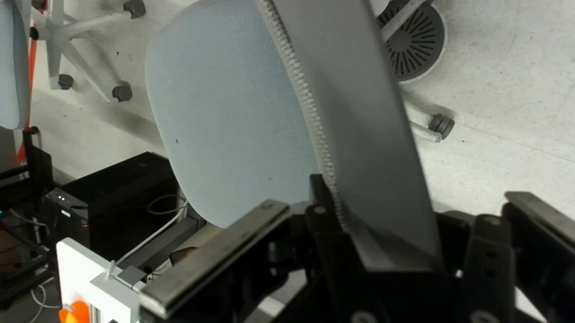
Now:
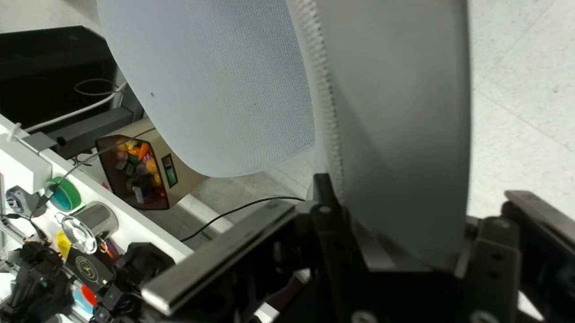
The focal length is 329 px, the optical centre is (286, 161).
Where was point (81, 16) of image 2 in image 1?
[146, 144]
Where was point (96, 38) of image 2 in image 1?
[160, 160]
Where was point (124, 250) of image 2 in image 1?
out of view
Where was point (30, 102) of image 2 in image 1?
[113, 231]
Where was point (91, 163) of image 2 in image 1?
hidden
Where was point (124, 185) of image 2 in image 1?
hidden
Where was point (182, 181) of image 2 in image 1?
hidden
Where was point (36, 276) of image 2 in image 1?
out of view
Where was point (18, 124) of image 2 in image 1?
[112, 262]
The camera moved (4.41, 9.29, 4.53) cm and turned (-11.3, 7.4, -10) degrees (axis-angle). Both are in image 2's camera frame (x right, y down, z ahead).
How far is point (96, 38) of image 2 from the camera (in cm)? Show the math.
Match in image 1: (160, 160)
Lens distortion: small
Corrected for the turn = (160, 160) rotated by (11.3, -7.4, 10) degrees = (112, 64)
Disparity in y = 64 - 38 = 26 px
Pixels from centre = 64 - 161 = -97 px
Depth = (focal length * move down - pixels from centre * move ahead) / disparity = (329 * 9.29 - (-97) * 4.53) / 26 = (3056.41 - (-439.41)) / 26 = 3495.82 / 26 = 134.5 cm
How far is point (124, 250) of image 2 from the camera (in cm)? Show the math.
Match in image 1: out of view, so can't triangulate
Depth by eye: about 78.3 cm
